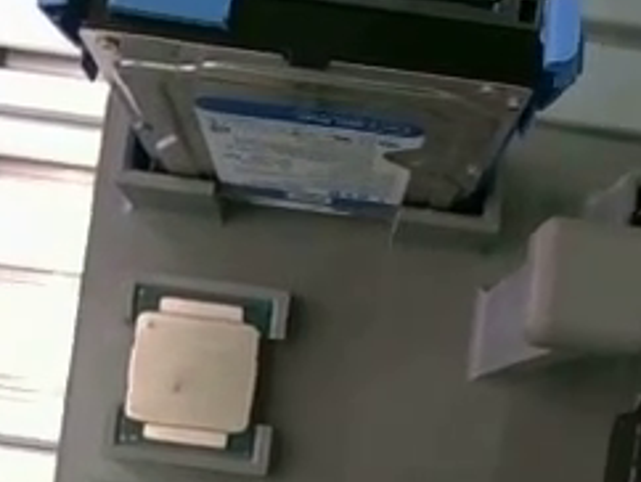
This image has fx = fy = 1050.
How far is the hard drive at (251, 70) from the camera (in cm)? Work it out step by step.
Actual size ≈ 10.6 cm
Edge pixels: (78, 43), (533, 115)
Apparent size = sqrt((533 - 78)^2 + (115 - 43)^2) = 461 px
Depth = focal length * actual size / apparent size = 1050 * 10.6 / 461 = 24.1 cm
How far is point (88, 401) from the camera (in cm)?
37.0
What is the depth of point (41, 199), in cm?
37.9
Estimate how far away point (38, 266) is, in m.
0.378
